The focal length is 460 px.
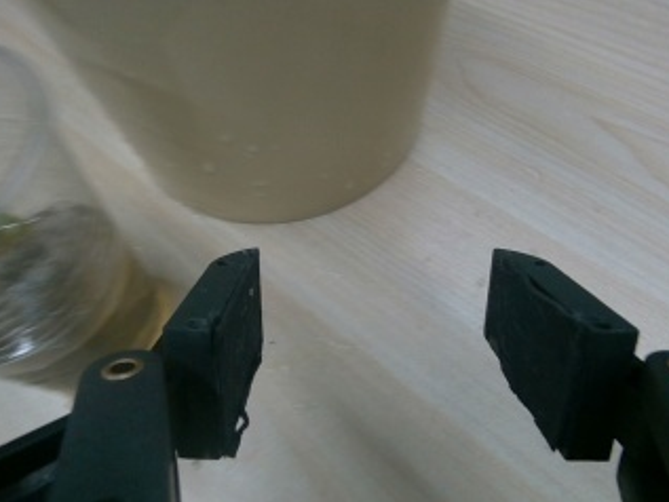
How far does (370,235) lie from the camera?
18.3 centimetres

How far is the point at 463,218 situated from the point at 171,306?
119mm

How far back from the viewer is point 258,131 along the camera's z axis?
0.14 m

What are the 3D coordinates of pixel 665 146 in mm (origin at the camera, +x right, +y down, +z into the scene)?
(145, -46, 199)

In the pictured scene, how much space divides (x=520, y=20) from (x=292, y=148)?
0.577 ft

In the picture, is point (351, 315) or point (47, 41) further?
point (47, 41)

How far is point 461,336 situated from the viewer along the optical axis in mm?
161

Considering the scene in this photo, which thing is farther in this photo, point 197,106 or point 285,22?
point 197,106

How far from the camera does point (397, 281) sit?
17.2 centimetres

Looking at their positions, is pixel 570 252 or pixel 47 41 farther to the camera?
pixel 47 41

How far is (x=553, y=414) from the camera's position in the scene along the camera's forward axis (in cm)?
7.6

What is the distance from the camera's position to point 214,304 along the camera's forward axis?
7.7cm

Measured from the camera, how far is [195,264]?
18.1 centimetres

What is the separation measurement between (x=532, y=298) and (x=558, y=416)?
20 mm

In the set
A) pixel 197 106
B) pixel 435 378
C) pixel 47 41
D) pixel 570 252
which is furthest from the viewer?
pixel 47 41

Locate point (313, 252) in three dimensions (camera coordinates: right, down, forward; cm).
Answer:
(-0.8, 0.0, 18.1)

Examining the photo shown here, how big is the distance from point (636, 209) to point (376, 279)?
0.11 metres

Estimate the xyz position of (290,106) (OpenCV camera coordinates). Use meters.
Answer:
(-0.013, -0.043, 0.135)

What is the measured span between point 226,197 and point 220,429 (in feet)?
0.37

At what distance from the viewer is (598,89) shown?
218mm

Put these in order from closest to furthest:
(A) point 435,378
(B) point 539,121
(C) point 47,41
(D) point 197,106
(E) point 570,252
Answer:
(D) point 197,106 → (A) point 435,378 → (E) point 570,252 → (B) point 539,121 → (C) point 47,41

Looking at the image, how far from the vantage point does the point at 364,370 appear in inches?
6.16

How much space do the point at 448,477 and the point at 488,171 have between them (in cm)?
12.2
